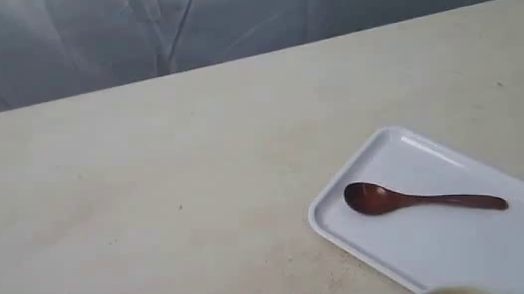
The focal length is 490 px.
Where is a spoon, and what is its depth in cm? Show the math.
Pixel: (370, 199)
Endpoints: (345, 198), (501, 198)
Size in pixels = 501 - 345 = 156 px
True size ~ 17.1 cm
Distance = focal length * true size / size in pixels = 490 * 17.1 / 156 = 53.7 cm
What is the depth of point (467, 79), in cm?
66.3
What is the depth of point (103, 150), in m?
0.607
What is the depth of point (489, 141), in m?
0.593
